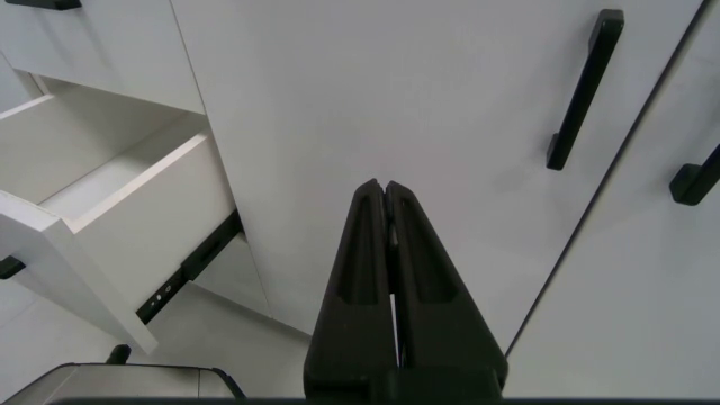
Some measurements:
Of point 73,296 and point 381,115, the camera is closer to point 381,115.
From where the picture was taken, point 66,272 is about 34.7 cm away.
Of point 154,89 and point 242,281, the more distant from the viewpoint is point 242,281.
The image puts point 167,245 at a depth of 43.7 cm.
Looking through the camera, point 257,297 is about 65.5 cm away.
